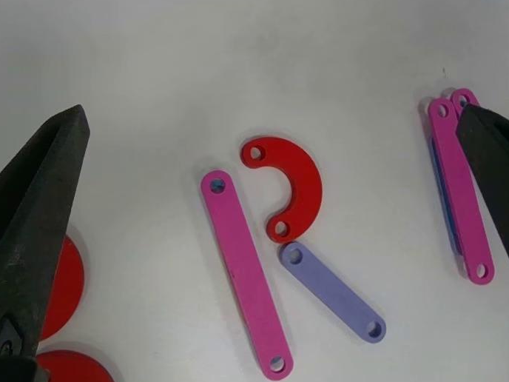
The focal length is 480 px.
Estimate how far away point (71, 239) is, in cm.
28.0
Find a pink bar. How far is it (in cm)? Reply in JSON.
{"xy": [229, 222], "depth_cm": 29.2}
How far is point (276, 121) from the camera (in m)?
0.32
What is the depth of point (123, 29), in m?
0.31
